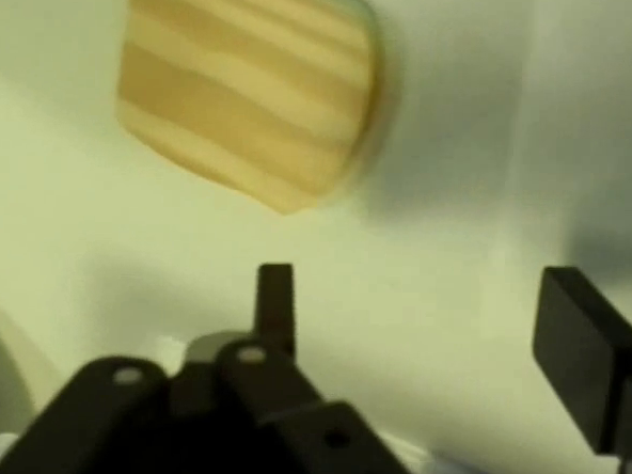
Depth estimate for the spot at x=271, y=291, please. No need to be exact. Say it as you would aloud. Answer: Six inches
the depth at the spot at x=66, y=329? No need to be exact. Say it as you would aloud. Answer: Twelve inches
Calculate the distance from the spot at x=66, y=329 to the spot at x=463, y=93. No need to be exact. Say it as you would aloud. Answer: Seven inches
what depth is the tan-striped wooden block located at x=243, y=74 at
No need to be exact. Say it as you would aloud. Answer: Eight inches
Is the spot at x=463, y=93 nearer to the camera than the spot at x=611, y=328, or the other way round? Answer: The spot at x=611, y=328
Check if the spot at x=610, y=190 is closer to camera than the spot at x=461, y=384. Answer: Yes
